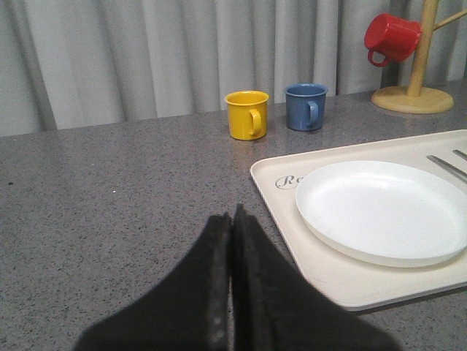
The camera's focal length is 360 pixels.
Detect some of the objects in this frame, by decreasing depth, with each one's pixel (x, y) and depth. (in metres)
1. wooden mug rack: [414, 98], 0.742 m
2. gray curtain: [64, 63], 0.686 m
3. red mug: [395, 37], 0.663 m
4. blue mug: [305, 102], 0.624 m
5. yellow mug: [247, 110], 0.601 m
6. white plate: [378, 213], 0.415 m
7. beige tray: [352, 284], 0.325 m

